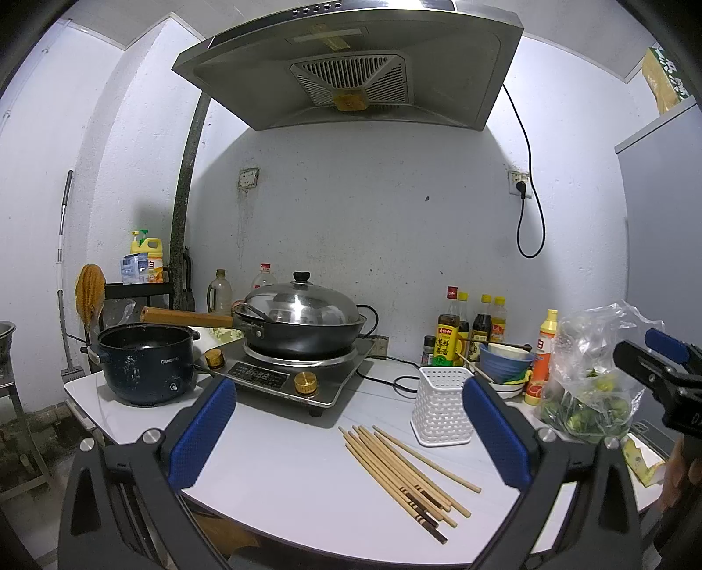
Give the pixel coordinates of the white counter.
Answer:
(281, 478)

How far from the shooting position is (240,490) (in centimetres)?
26.6

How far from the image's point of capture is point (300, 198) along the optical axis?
0.920 meters

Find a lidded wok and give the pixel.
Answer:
(303, 320)

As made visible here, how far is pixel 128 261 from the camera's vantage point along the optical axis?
2.436ft

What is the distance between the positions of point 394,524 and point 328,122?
3.744ft

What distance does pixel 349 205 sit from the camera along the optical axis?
88.0 centimetres

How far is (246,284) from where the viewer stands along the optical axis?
1.000 m

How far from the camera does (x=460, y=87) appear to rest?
555mm

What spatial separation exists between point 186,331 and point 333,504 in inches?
19.57

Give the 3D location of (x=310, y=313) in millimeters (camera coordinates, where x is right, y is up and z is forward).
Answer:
(-77, -29, 557)

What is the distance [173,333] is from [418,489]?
0.622 m

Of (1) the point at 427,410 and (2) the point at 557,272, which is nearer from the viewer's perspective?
(1) the point at 427,410

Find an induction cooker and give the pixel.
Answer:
(303, 373)

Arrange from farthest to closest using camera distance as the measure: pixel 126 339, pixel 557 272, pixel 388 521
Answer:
1. pixel 557 272
2. pixel 126 339
3. pixel 388 521

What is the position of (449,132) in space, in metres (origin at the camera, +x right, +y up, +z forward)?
(0.358, 0.589, 0.768)

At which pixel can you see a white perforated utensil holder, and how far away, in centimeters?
(442, 404), 39.0 centimeters

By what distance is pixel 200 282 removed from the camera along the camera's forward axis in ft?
3.478

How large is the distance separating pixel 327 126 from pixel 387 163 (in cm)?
28.7

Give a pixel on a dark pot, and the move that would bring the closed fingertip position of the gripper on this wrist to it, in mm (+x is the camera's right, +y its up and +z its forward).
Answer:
[147,364], offset (-370, -86, 257)

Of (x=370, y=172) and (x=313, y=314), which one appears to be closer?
(x=313, y=314)

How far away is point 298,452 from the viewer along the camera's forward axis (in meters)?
0.372
